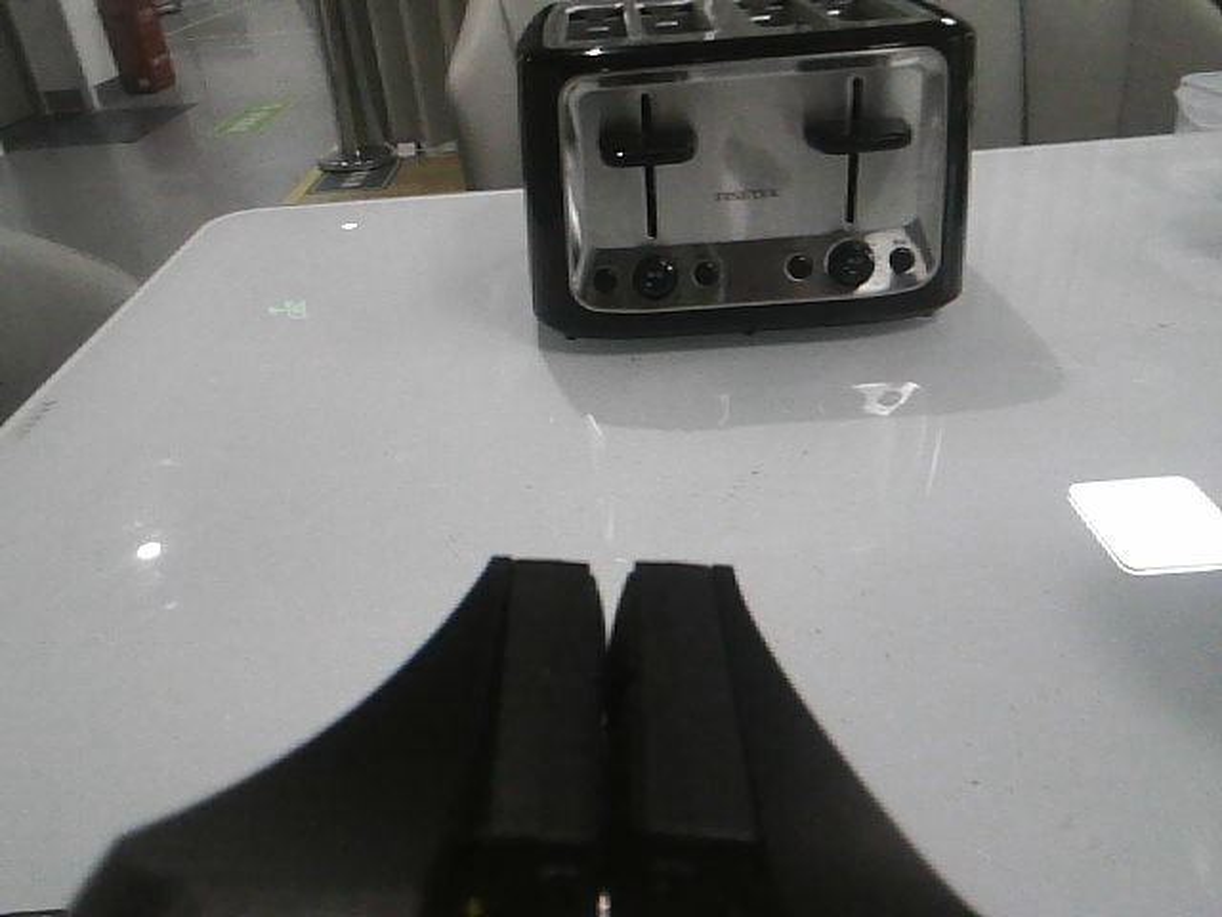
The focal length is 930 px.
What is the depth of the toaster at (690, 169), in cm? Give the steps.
Real size ≈ 25.0 cm
Edge pixels: (524, 169), (967, 169)
Apparent size = 967 - 524 = 443 px
Distance = focal length * real size / apparent size = 930 * 25.0 / 443 = 52.5 cm
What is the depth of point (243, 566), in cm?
41.8
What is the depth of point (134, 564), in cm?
42.5
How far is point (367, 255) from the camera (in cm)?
76.4
